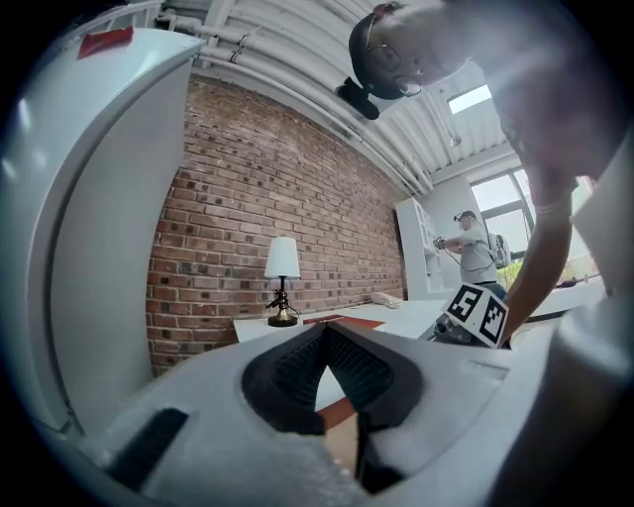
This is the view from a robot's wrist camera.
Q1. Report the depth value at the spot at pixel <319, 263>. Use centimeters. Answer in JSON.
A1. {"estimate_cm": 97.8}

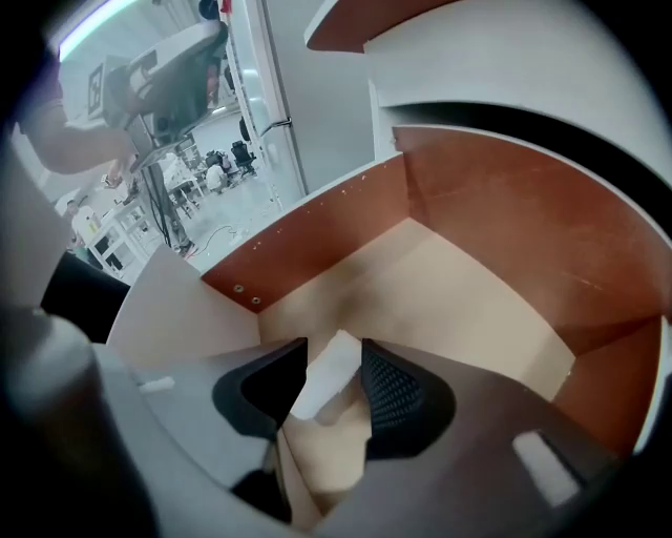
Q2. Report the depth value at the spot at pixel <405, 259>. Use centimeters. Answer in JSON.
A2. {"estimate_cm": 18.6}

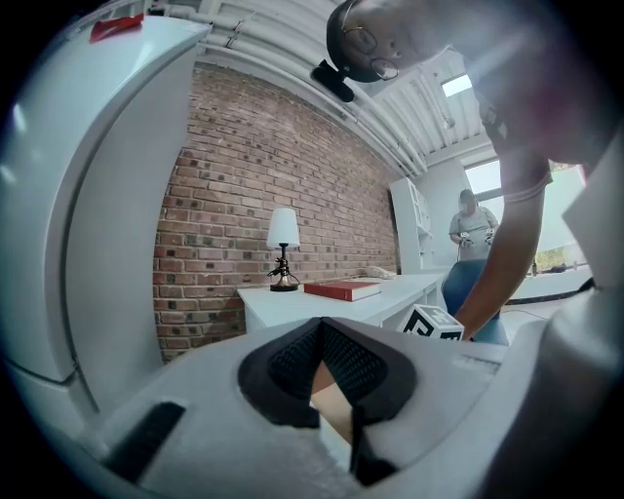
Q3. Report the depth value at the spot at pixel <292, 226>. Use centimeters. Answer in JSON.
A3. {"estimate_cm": 66.9}

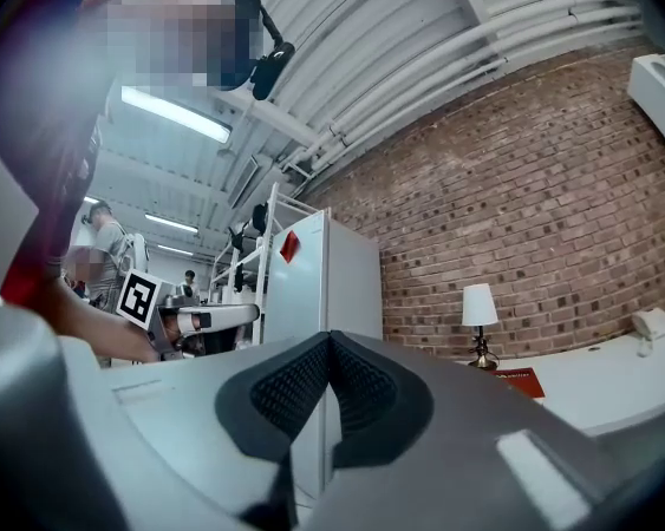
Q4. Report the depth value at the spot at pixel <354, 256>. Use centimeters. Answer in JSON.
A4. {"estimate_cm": 99.7}

